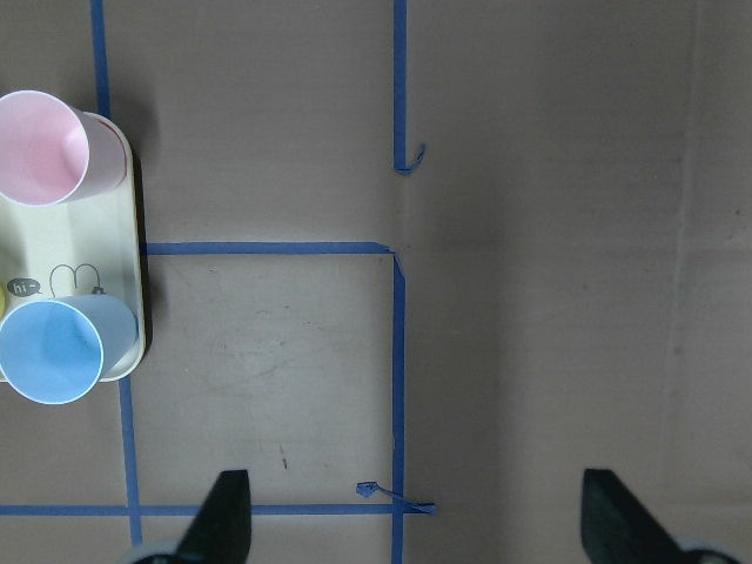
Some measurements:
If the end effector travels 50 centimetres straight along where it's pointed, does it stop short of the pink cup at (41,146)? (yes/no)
no
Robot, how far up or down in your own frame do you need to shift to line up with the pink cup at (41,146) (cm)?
13.4 centimetres up
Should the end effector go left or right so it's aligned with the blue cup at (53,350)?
left
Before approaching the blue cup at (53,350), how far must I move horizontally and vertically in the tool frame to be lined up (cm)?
27.5 centimetres left / 2.7 centimetres down
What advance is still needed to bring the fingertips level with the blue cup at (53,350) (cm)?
approx. 27.3 centimetres
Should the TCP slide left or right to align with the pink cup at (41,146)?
left
